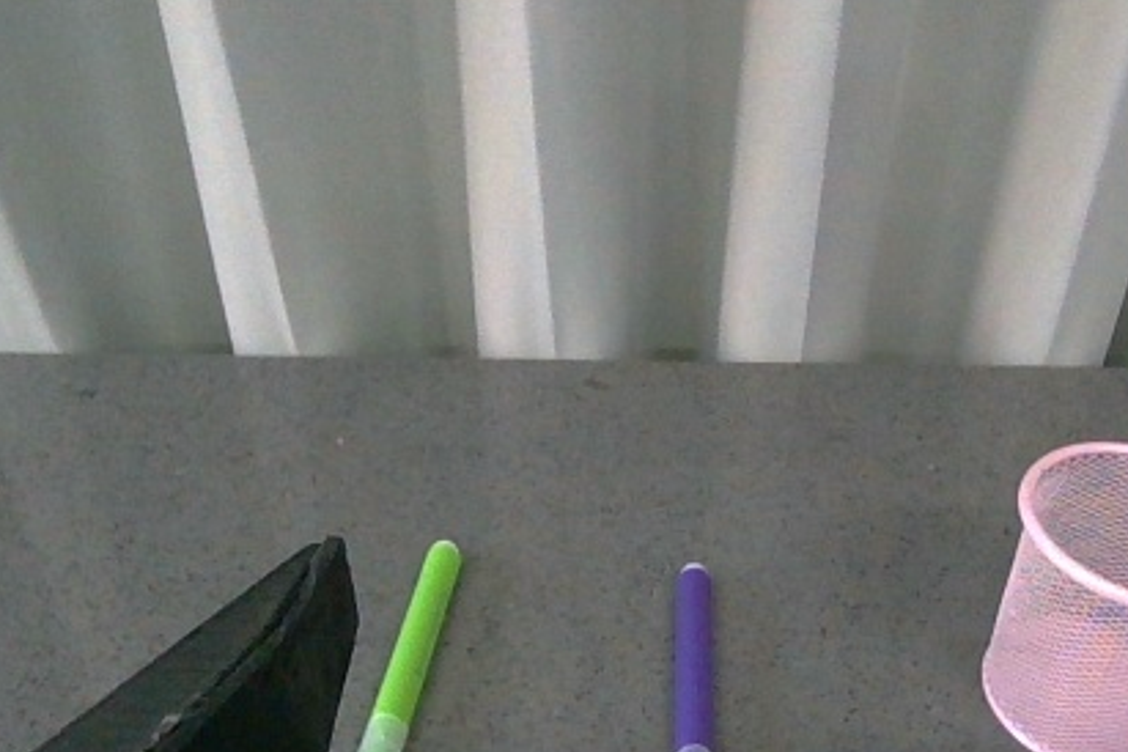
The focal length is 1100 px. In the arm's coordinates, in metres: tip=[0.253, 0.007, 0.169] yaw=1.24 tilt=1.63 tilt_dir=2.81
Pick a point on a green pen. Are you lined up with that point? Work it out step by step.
Green pen: at (385, 739)
Going straight down, the gripper lands: below the image
Error right in the image ≈ -0.112 m
Error up in the image ≈ 0.218 m
Image right, in the arm's axes = (cos(yaw), sin(yaw)) = (cos(1.24), sin(1.24)) = (0.325, 0.946)
Image up, in the arm's axes = (-sin(yaw), cos(yaw)) = (-0.946, 0.325)
Move = error right × image right + error up × image up = -0.112 × (0.325, 0.946) + 0.218 × (-0.946, 0.325) = (-0.243, -0.035) m
Target = tip + move = (0.253, 0.007) + (-0.243, -0.035) = (0.010, -0.028) m
Length of the move = √((-0.243)² + (-0.035)²) = 0.246 m
Lined up (within 0.02 m)? 0.246 ≥ 0.02, so no
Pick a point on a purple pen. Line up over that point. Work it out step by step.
Purple pen: at (695, 714)
Going straight down, the gripper lands: below the image
Error right in the image ≈ 0.003 m
Error up in the image ≈ 0.235 m
Image right, in the arm's axes = (cos(yaw), sin(yaw)) = (cos(1.24), sin(1.24)) = (0.325, 0.946)
Image up, in the arm's axes = (-sin(yaw), cos(yaw)) = (-0.946, 0.325)
Move = error right × image right + error up × image up = 0.003 × (0.325, 0.946) + 0.235 × (-0.946, 0.325) = (-0.221, 0.079) m
Target = tip + move = (0.253, 0.007) + (-0.221, 0.079) = (0.032, 0.086) m
Length of the move = √((-0.221)² + 0.079²) = 0.235 m
Lined up before moving (within 0.02 m)? 0.235 ≥ 0.02, so no
